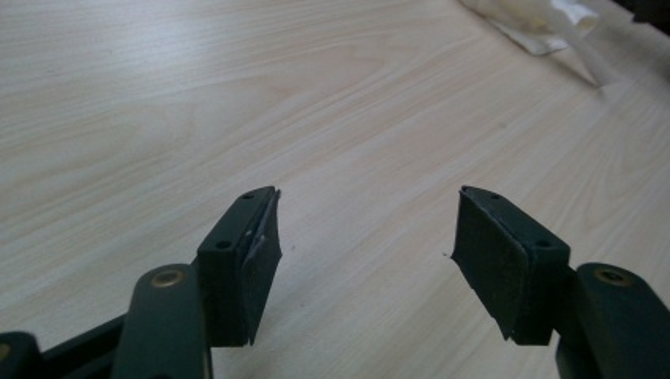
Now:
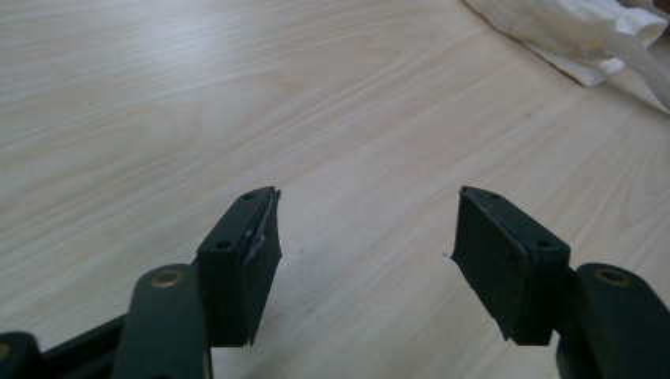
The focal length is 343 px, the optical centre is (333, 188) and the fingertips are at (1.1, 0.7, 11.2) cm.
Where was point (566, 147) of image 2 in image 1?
[537, 155]
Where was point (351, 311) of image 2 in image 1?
[345, 306]
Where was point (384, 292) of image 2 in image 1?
[374, 288]
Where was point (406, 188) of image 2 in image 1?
[392, 190]
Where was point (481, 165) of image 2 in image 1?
[460, 170]
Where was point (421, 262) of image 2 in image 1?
[405, 261]
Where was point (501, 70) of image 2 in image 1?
[478, 82]
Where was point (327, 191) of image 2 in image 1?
[318, 192]
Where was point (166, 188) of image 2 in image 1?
[160, 186]
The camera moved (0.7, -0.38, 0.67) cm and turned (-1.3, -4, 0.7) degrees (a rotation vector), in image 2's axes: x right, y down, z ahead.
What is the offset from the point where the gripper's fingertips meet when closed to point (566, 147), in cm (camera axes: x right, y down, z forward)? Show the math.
Same point in image 1: (537, 155)
Lens distortion: small
Corrected for the turn = (537, 155) rotated by (1.3, 4, -0.7) degrees = (571, 143)
Disparity in x = 571 − 566 = 5 px, too small to triangulate
Depth ≈ 21.4 cm
Right of the camera ≈ 14.7 cm
Down from the camera ≈ -2.6 cm
Offset = (right, down, depth) − fingertips = (14.7, -2.6, 21.4) − (1.1, 0.7, 11.2) = (13.6, -3.3, 10.2) cm
Between the fingers? no
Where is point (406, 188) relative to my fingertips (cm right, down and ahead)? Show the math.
Same point in image 1: (392, 190)
Lens distortion: small
Corrected for the turn = (392, 190) rotated by (1.3, 4, -0.7) degrees = (417, 181)
Disparity in x = 417 − 406 = 11 px
Pixels from centre = 417 − 333 = 84 px
Depth = (focal length × move right − pixels from centre × move ahead) ÷ disparity = (343 × 0.7 − 84 × 0.67) ÷ 11 = (240.1 − 56.28) ÷ 11 = 183.82 ÷ 11 = 16.7 cm
Right of the camera = (x − centre x) × depth ÷ focal length = (406 − 333) × 16.7 ÷ 343 = 3.6 cm
Down from the camera = (y − centre y) × depth ÷ focal length = (188 − 188) × 16.7 ÷ 343 = 0.0 cm
Offset = (right, down, depth) − fingertips = (3.6, 0.0, 16.7) − (1.1, 0.7, 11.2) = (2.5, -0.7, 5.5) cm
Between the fingers? no
